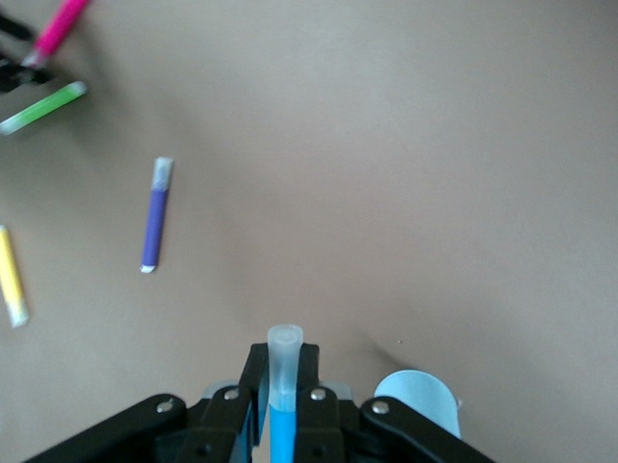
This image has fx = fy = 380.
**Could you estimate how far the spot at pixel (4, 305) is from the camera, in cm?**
About 51.9 centimetres.

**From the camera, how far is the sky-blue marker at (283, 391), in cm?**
About 15.5 centimetres.

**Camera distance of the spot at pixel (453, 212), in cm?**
About 34.5 centimetres.

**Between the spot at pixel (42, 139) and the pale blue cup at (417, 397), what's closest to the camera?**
The pale blue cup at (417, 397).

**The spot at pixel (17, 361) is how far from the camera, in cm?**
About 52.4 centimetres.

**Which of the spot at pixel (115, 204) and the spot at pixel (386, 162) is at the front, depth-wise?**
The spot at pixel (386, 162).

